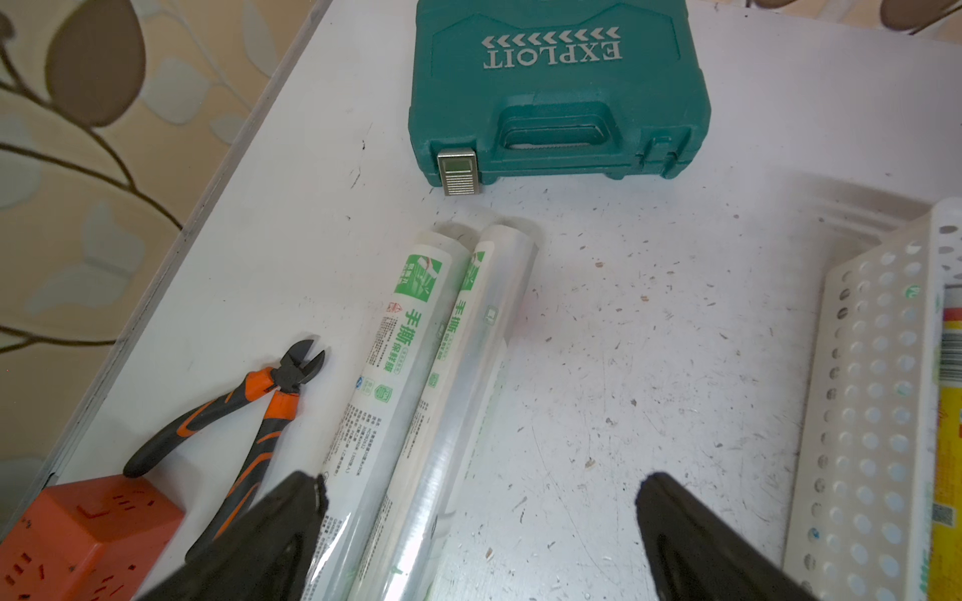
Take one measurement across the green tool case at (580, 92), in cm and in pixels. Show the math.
Actual span ≈ 23.8 cm
Edges: (412, 92), (706, 92)
Span in pixels = 706 − 412 = 294 px
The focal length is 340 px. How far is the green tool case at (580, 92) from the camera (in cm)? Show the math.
Distance from the camera = focal length × actual span ÷ span in pixels = 340 × 23.8 ÷ 294 = 27.5 cm
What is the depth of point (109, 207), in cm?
30.9
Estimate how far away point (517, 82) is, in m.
0.281
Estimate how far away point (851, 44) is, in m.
0.346
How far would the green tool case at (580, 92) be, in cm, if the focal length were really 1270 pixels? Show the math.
Distance from the camera = focal length × actual span ÷ span in pixels = 1270 × 23.8 ÷ 294 = 102.8 cm
